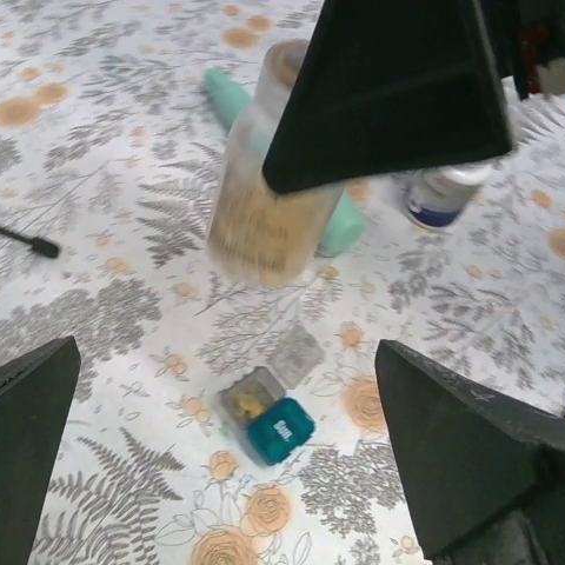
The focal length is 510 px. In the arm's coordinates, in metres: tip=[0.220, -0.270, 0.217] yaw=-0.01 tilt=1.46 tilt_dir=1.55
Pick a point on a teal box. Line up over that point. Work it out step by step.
Teal box: at (279, 430)
Where the gripper would land: (195, 494)
Gap right in the picture ≈ 0.052 m
Gap up in the picture ≈ 0.036 m
Picture right, in the arm's axes = (cos(yaw), sin(yaw)) = (cos(-0.01), sin(-0.01)) = (1.000, -0.010)
Picture up, in the arm's axes = (-sin(yaw), cos(yaw)) = (0.010, 1.000)
Move = gap right * picture right + gap up * picture up = 0.052 * (1.000, -0.010) + 0.036 * (0.010, 1.000) = (0.052, 0.035) m
Target = tip + move = (0.220, -0.270) + (0.052, 0.035) = (0.272, -0.235) m
Distance to move = sqrt(0.052^2 + 0.035^2) = 0.063 m
Lined up already (within 0.02 m)? 0.063 >= 0.02, so no
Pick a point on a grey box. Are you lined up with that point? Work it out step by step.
Grey box: at (299, 354)
Where the gripper would land: (195, 494)
Gap right in the picture ≈ 0.074 m
Gap up in the picture ≈ 0.100 m
Picture right, in the arm's axes = (cos(yaw), sin(yaw)) = (cos(-0.01), sin(-0.01)) = (1.000, -0.010)
Picture up, in the arm's axes = (-sin(yaw), cos(yaw)) = (0.010, 1.000)
Move = gap right * picture right + gap up * picture up = 0.074 * (1.000, -0.010) + 0.100 * (0.010, 1.000) = (0.075, 0.099) m
Target = tip + move = (0.220, -0.270) + (0.075, 0.099) = (0.295, -0.171) m
Distance to move = sqrt(0.075^2 + 0.099^2) = 0.124 m
Lined up (within 0.02 m)? 0.124 >= 0.02, so no
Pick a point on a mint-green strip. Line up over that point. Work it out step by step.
Mint-green strip: at (344, 225)
Where the gripper would land: (195, 494)
Gap right in the picture ≈ 0.107 m
Gap up in the picture ≈ 0.192 m
Picture right, in the arm's axes = (cos(yaw), sin(yaw)) = (cos(-0.01), sin(-0.01)) = (1.000, -0.010)
Picture up, in the arm's axes = (-sin(yaw), cos(yaw)) = (0.010, 1.000)
Move = gap right * picture right + gap up * picture up = 0.107 * (1.000, -0.010) + 0.192 * (0.010, 1.000) = (0.109, 0.191) m
Target = tip + move = (0.220, -0.270) + (0.109, 0.191) = (0.329, -0.079) m
Distance to move = sqrt(0.109^2 + 0.191^2) = 0.220 m
Lined up already (within 0.02 m)? 0.220 >= 0.02, so no
